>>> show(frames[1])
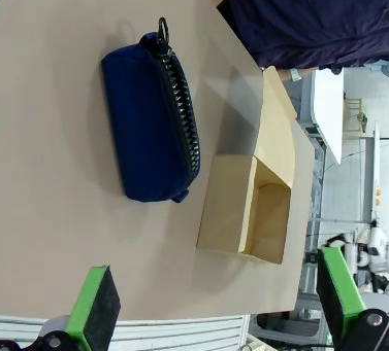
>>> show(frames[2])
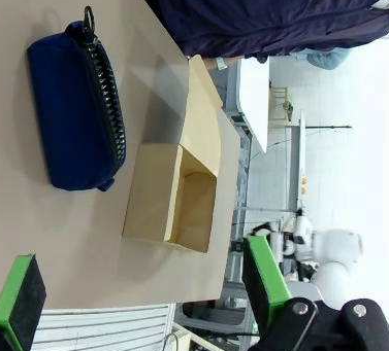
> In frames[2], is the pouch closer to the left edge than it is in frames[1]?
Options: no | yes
yes
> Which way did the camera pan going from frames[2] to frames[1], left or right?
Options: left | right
left
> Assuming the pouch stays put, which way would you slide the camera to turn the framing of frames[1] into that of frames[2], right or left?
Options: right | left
right
